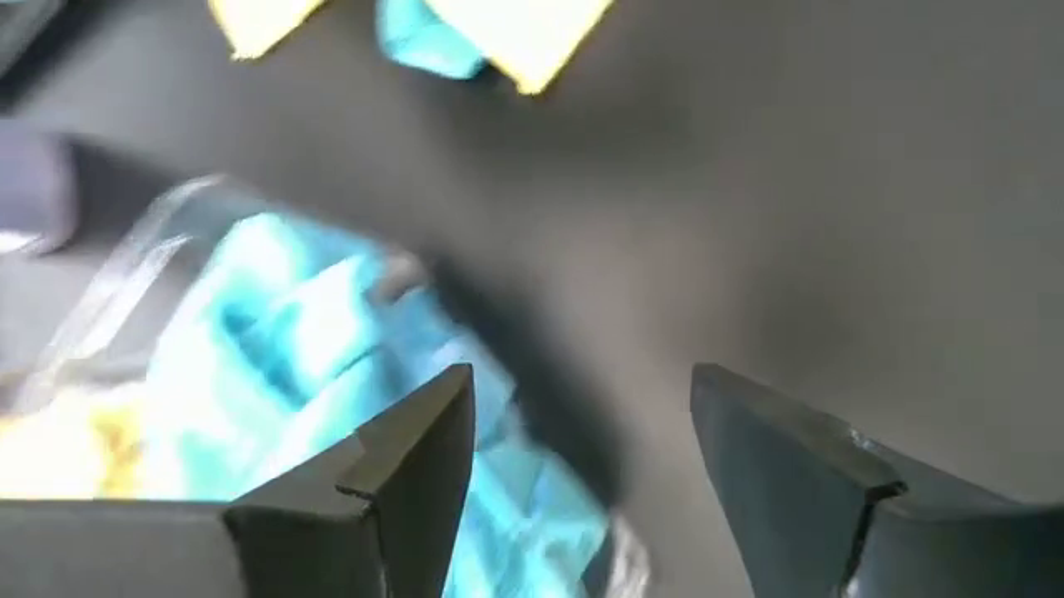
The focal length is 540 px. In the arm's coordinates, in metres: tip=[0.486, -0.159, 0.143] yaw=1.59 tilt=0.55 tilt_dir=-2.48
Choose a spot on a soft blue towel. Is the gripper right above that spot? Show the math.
Soft blue towel: pixel (286, 359)
Spot straight below the gripper: (667, 370)
Error right in the image ≈ -0.129 m
Error up in the image ≈ 0.006 m
Image right, in the arm's axes = (cos(yaw), sin(yaw)) = (cos(1.59), sin(1.59)) = (-0.019, 1.000)
Image up, in the arm's axes = (-sin(yaw), cos(yaw)) = (-1.000, -0.019)
Move = error right × image right + error up × image up = -0.129 × (-0.019, 1.000) + 0.006 × (-1.000, -0.019) = (-0.004, -0.129) m
Target = tip + move = (0.486, -0.159) + (-0.004, -0.129) = (0.482, -0.288) m
Distance to move = √((-0.004)² + (-0.129)²) = 0.129 m
Lined up (within 0.02 m)? 0.129 ≥ 0.02, so no
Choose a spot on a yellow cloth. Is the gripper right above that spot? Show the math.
Yellow cloth: pixel (526, 32)
Spot straight below the gripper: (667, 370)
Error right in the image ≈ -0.062 m
Error up in the image ≈ 0.163 m
Image right, in the arm's axes = (cos(yaw), sin(yaw)) = (cos(1.59), sin(1.59)) = (-0.019, 1.000)
Image up, in the arm's axes = (-sin(yaw), cos(yaw)) = (-1.000, -0.019)
Move = error right × image right + error up × image up = -0.062 × (-0.019, 1.000) + 0.163 × (-1.000, -0.019) = (-0.162, -0.065) m
Target = tip + move = (0.486, -0.159) + (-0.162, -0.065) = (0.324, -0.224) m
Distance to move = √((-0.162)² + (-0.065)²) = 0.175 m
Lined up (within 0.02 m)? 0.175 ≥ 0.02, so no
